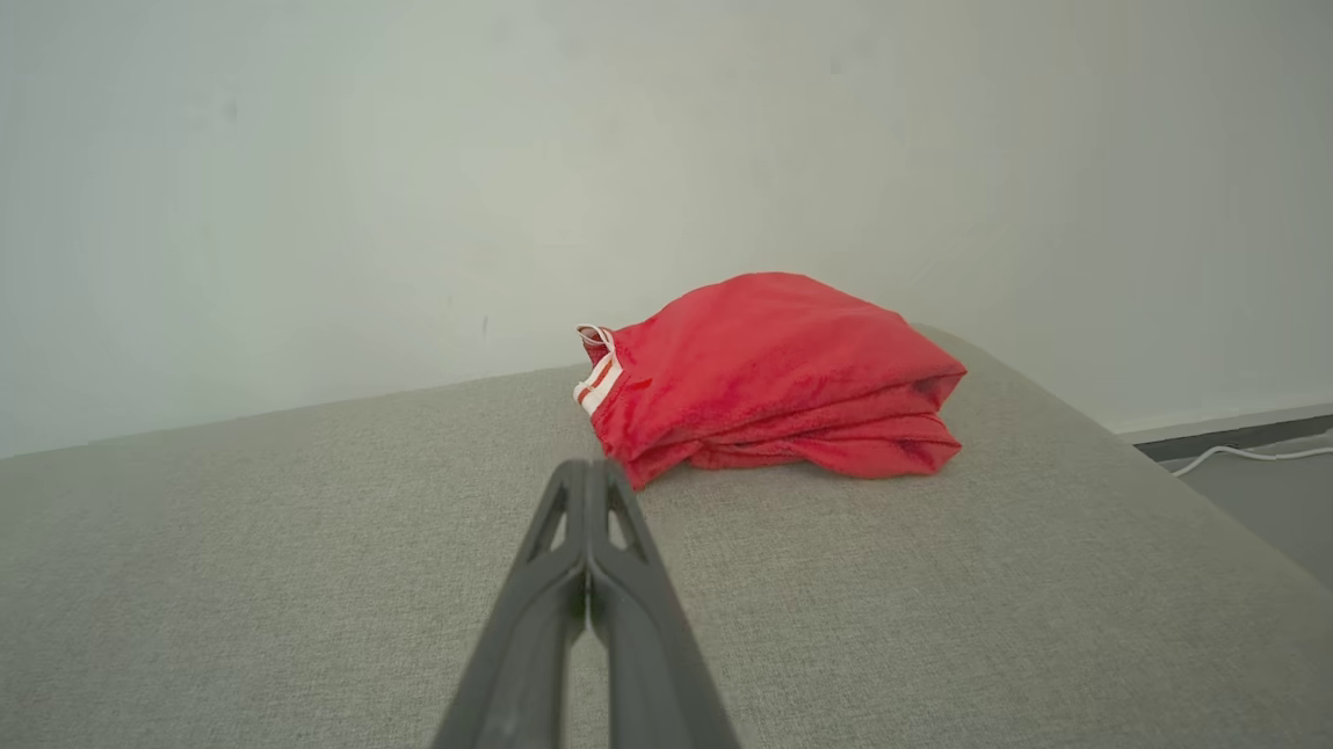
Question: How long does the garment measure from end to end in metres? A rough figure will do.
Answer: 0.21

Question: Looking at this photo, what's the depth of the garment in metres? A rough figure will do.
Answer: 0.31

